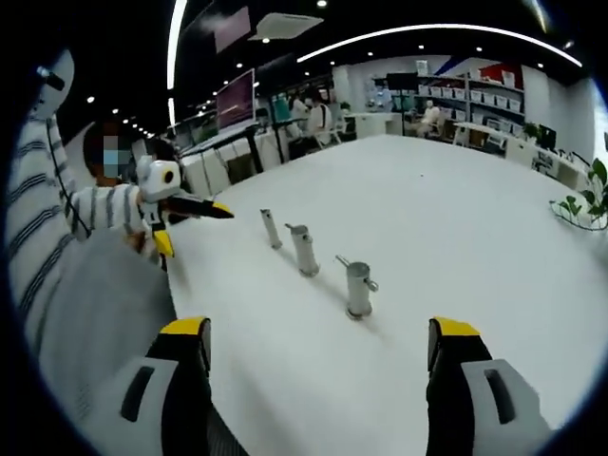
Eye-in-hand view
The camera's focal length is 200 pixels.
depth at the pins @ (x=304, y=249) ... 22.4 centimetres.
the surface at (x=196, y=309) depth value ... 22.2 centimetres.
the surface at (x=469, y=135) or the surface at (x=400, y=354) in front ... The surface at (x=400, y=354).
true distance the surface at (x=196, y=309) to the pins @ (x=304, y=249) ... 16.8 centimetres.
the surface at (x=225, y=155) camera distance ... 186.6 centimetres.
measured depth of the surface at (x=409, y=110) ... 312.9 centimetres.
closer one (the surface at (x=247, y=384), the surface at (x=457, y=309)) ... The surface at (x=247, y=384).
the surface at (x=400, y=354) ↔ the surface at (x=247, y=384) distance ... 14.2 centimetres.
